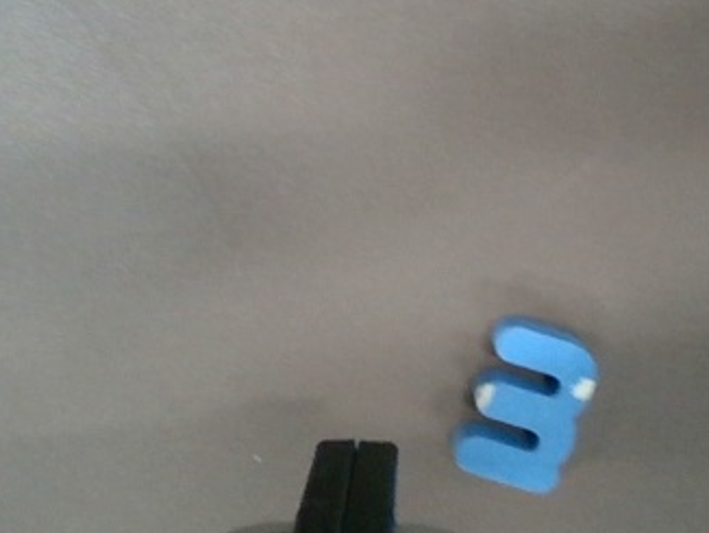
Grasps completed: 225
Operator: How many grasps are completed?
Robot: 225 grasps
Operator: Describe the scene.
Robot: A blue piece shaped like a 3 or a rounded E lies toward the lower right of a plain greyish-brown surface, with a couple of white patches on it. Black gripper fingers reach in from the bottom edge. The rest of the surface is mostly bare, with soft shadows.
Operator: From the camera, how far is the blue letter near column 527, row 407? Reply in plain English.
Robot: 7.4 in.
Operator: How far does the spot at column 279, row 434 lie from the point of view of this shot? Reply in plain English.
Robot: Its depth is about 7.9 in.
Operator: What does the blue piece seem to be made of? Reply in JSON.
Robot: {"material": "foam"}
Operator: Give the depth of the spot at column 603, row 292 relative to the camera. Reply in plain English.
Robot: Roughly 7.3 in.
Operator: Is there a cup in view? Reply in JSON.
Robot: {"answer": "no"}
